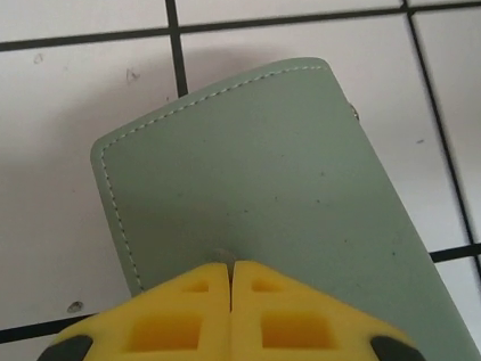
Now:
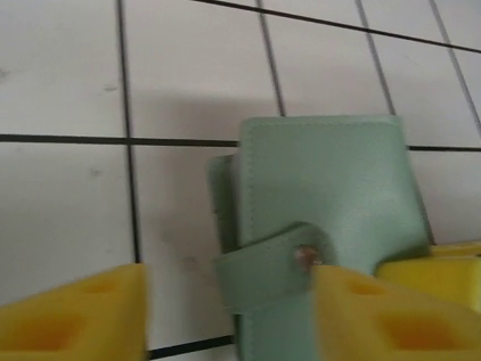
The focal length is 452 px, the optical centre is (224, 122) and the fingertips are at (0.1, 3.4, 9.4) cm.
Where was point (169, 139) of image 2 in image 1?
[224, 22]
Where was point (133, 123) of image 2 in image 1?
[176, 7]
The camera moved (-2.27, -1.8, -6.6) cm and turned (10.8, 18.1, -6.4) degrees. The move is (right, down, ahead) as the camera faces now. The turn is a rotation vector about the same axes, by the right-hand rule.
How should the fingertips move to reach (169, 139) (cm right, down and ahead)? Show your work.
In image 1: (224, 22)
Lens distortion: small
Without the rotation = (224, 22) rotated by (-10.8, -18.1, 6.4) degrees = (85, 99)
Shift in x = 85 - 169 = -84 px
Pixels from centre = 85 - 224 = -139 px
Depth = (focal length · move right - pixels from centre · move ahead) / shift = (452 · (-2.27) - (-139) · (-6.6)) / (-84) = (-1026.04 - 917.4) / (-84) = -1943.44 / (-84) = 23.1 cm
Right of the camera = (x - centre x) · depth / focal length = (169 - 224) · 23.1 / 452 = -2.8 cm
Down from the camera = (y - centre y) · depth / focal length = (139 - 122) · 23.1 / 452 = 0.9 cm
Offset = (right, down, depth) - fingertips = (-2.8, 0.9, 23.1) - (0.1, 3.4, 9.4) = (-2.9, -2.5, 13.7) cm
Would closing now pinch that exact spot? no
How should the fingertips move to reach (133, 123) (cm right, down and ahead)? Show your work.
In image 1: (176, 7)
Lens distortion: small
Without the rotation = (176, 7) rotated by (-10.8, -18.1, 6.4) degrees = (35, 76)
Shift in x = 35 - 133 = -98 px
Pixels from centre = 35 - 224 = -189 px
Depth = (focal length · move right - pixels from centre · move ahead) / shift = (452 · (-2.27) - (-189) · (-6.6)) / (-98) = (-1026.04 - 1247.4) / (-98) = -2273.44 / (-98) = 23.2 cm
Right of the camera = (x - centre x) · depth / focal length = (133 - 224) · 23.2 / 452 = -4.7 cm
Down from the camera = (y - centre y) · depth / focal length = (123 - 122) · 23.2 / 452 = 0.1 cm
Offset = (right, down, depth) - fingertips = (-4.7, 0.1, 23.2) - (0.1, 3.4, 9.4) = (-4.8, -3.3, 13.8) cm
Would closing now pinch that exact spot? no
